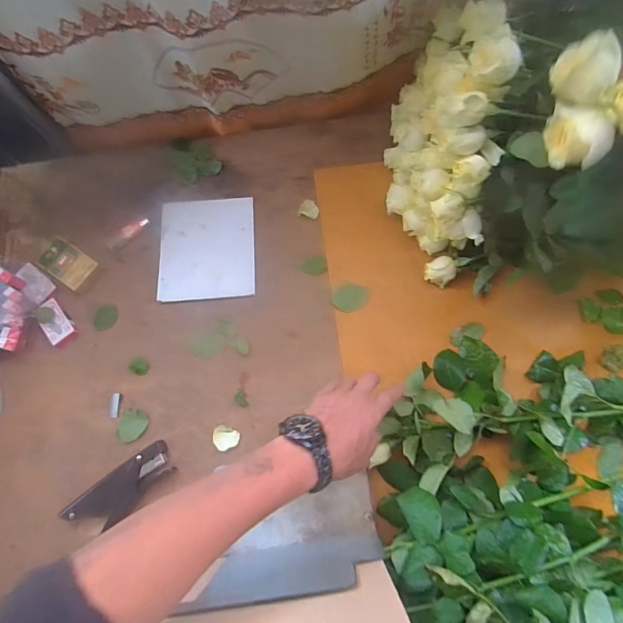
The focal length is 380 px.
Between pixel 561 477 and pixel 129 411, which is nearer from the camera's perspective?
pixel 561 477

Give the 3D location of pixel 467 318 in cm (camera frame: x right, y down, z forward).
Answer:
(24.1, 0.9, 58.8)

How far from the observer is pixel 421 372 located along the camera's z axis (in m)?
0.544

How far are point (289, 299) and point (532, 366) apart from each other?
1.242 feet

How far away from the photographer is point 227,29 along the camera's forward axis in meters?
0.492

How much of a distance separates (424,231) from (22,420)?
0.664 m

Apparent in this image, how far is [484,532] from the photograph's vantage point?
1.513ft

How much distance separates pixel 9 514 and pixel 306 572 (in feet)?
1.405

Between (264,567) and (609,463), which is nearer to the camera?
(264,567)

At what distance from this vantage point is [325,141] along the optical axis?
66.1 centimetres

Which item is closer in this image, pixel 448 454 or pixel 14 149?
pixel 448 454

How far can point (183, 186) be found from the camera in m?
0.654

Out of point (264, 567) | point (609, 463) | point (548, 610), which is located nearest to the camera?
point (548, 610)

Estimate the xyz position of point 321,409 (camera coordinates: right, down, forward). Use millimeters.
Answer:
(11, 108, 436)

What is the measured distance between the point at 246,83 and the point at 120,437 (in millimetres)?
568

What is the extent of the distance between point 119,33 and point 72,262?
1.119 ft

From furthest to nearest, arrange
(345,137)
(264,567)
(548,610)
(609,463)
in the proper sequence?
(345,137) > (609,463) > (264,567) > (548,610)

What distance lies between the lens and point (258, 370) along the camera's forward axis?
1.909 ft

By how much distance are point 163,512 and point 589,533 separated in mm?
505

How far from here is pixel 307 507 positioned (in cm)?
52.0

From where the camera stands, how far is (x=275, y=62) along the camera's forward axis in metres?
0.564

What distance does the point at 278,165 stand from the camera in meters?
0.651

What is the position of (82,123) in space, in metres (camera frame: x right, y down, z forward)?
(-0.388, -0.321, 0.630)
